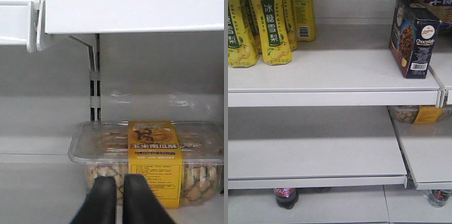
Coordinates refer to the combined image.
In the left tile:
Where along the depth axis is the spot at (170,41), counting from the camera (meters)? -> I'd estimate 0.615 meters.
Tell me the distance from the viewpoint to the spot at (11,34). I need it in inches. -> The camera is 10.5 inches from the spot at (11,34).
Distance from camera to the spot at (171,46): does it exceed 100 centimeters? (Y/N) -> N
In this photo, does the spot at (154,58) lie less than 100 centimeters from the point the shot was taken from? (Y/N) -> Y
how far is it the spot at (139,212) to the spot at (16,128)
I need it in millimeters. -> I'd say 621 millimeters.
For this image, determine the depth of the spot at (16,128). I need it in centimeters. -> 68.6 centimeters or so.
